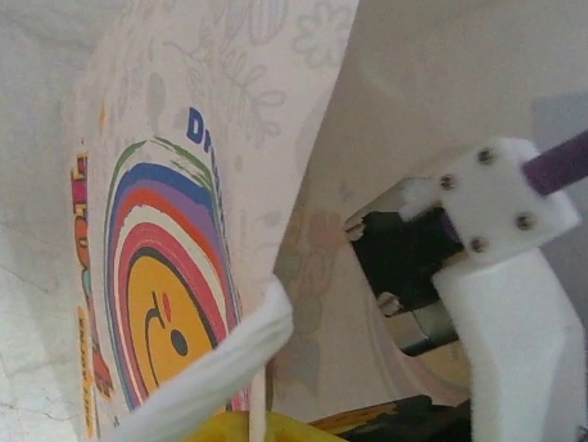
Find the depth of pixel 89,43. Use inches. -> Around 11.3 in.
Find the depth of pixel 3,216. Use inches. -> Around 10.3 in.
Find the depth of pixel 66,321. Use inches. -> Around 11.0 in.
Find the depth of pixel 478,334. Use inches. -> Around 4.1 in.
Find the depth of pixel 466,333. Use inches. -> Around 4.1 in.
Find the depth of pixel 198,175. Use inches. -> Around 4.8 in.
